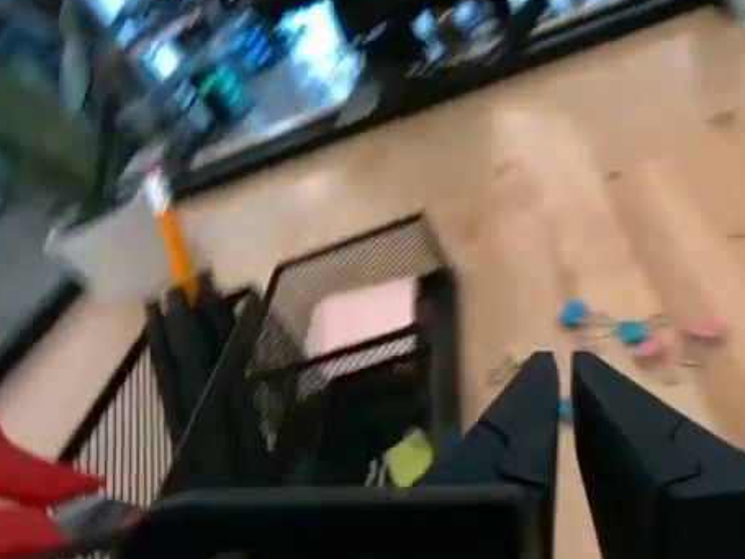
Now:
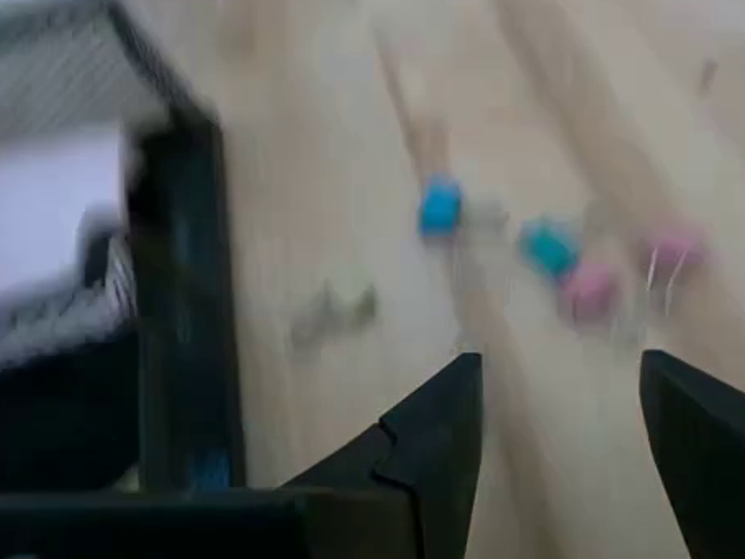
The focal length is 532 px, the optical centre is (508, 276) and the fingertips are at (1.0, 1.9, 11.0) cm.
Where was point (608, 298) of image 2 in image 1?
[660, 359]
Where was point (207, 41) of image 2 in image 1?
[455, 233]
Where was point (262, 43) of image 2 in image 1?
[484, 232]
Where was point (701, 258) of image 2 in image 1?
[724, 340]
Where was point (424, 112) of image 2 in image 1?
[569, 265]
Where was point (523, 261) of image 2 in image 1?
[614, 341]
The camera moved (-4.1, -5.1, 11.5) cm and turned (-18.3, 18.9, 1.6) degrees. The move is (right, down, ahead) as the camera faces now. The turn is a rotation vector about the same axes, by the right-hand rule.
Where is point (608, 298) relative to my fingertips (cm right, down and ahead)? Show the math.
Same point in image 1: (660, 359)
Lens distortion: small
With the camera's turn undone = (660, 359) rotated by (18.3, -18.9, -1.6) degrees = (479, 184)
Shift in x = 479 - 608 = -129 px
Pixels from centre = 479 - 508 = -29 px
Depth = (focal length × move right - pixels from centre × move ahead) / shift = (532 × (-4.1) - (-29) × 11.5) / (-129) = (-2181.2 - (-333.5)) / (-129) = -1847.7 / (-129) = 14.3 cm
Right of the camera = (x - centre x) × depth / focal length = (608 - 508) × 14.3 / 532 = 2.7 cm
Down from the camera = (y - centre y) × depth / focal length = (298 - 276) × 14.3 / 532 = 0.6 cm
From the fingertips = (right, down, depth) - fingertips = (2.7, 0.6, 14.3) - (1.0, 1.9, 11.0) = (1.7, -1.3, 3.3) cm
Between the fingers? no
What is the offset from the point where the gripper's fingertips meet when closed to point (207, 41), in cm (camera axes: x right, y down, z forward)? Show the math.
Same point in image 1: (455, 233)
Lens distortion: small, but the parallax is too slight for a reliable depth
Depth by eye ≈ 23.4 cm
Right of the camera ≈ -13.4 cm
Down from the camera ≈ -10.5 cm
From the fingertips = (right, down, depth) - fingertips = (-13.4, -10.5, 23.4) - (1.0, 1.9, 11.0) = (-14.4, -12.4, 12.4) cm
Between the fingers? no
